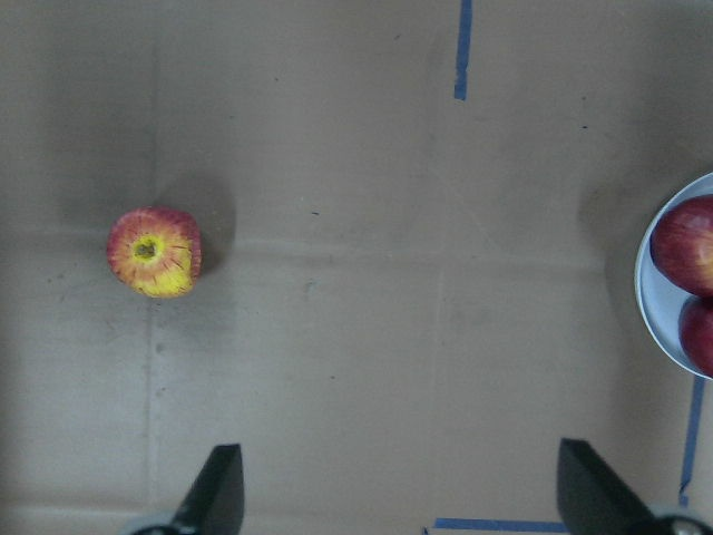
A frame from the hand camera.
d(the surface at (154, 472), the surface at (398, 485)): 21.2 centimetres
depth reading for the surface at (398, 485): 45.9 centimetres
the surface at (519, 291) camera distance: 44.9 centimetres
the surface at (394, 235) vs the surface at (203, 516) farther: the surface at (394, 235)
